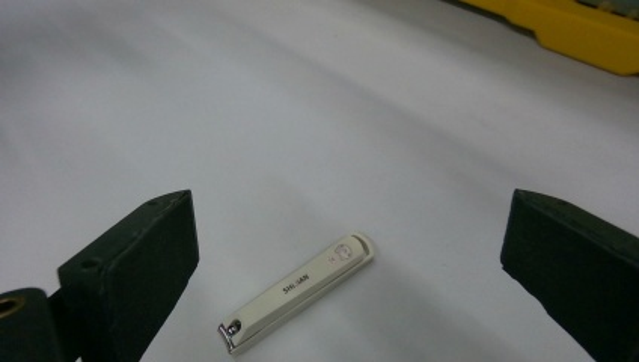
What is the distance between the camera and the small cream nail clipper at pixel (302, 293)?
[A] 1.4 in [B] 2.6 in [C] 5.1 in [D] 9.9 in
C
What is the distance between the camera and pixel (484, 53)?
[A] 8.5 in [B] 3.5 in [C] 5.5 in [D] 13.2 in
A
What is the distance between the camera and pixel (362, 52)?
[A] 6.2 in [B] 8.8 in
B
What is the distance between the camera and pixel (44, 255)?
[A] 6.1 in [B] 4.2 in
A
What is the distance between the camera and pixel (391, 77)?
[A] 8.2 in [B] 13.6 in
A
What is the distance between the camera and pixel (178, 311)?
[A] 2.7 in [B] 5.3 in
B
